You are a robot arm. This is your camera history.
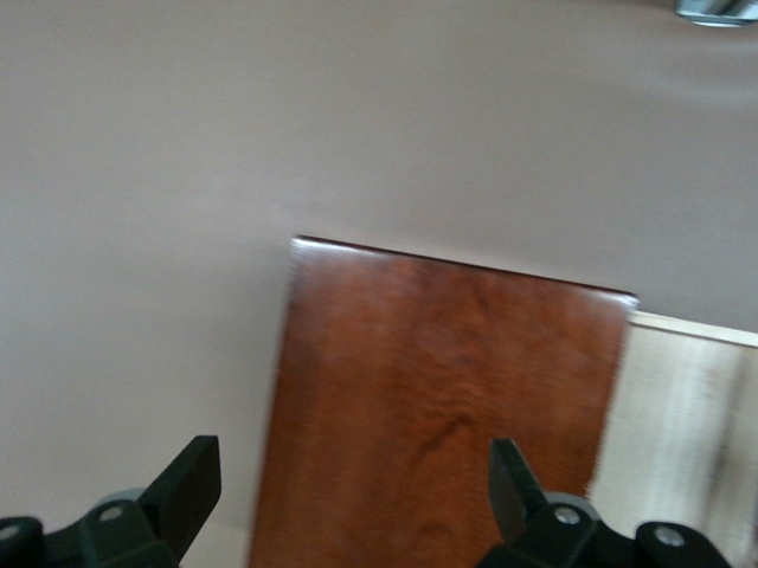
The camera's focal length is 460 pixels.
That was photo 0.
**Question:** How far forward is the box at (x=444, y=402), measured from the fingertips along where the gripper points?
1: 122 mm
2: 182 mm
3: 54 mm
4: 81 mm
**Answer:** 2

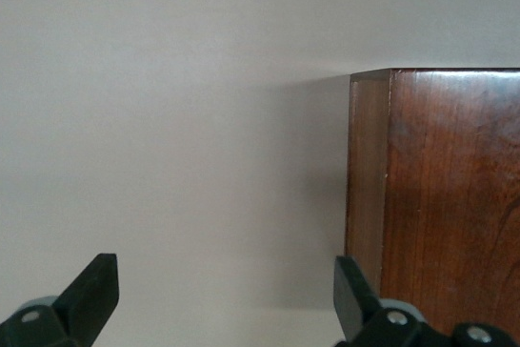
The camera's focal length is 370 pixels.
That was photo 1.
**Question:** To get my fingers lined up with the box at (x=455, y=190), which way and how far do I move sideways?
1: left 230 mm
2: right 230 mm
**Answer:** 2

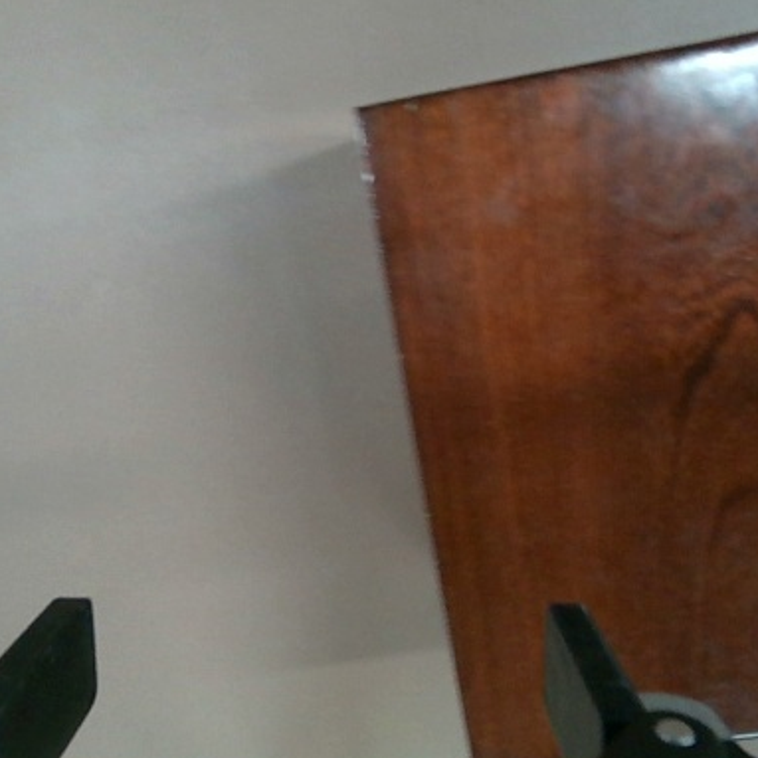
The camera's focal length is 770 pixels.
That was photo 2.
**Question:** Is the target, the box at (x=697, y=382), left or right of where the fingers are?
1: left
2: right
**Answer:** 2

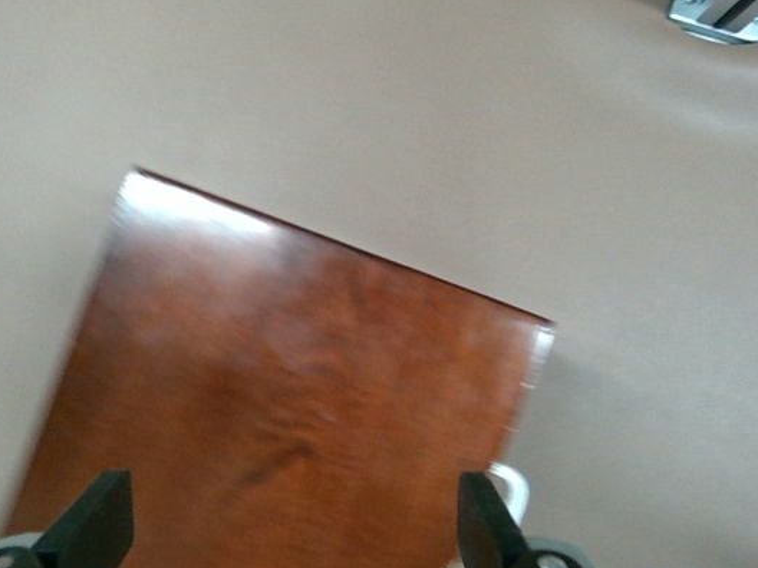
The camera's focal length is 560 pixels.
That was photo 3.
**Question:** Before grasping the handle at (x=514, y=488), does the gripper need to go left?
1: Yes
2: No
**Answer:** 2

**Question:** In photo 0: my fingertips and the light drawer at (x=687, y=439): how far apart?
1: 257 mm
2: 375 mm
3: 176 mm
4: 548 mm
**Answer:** 2

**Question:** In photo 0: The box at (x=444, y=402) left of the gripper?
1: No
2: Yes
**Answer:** 1

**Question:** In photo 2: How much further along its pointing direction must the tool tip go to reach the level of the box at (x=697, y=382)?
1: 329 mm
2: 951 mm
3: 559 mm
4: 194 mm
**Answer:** 4

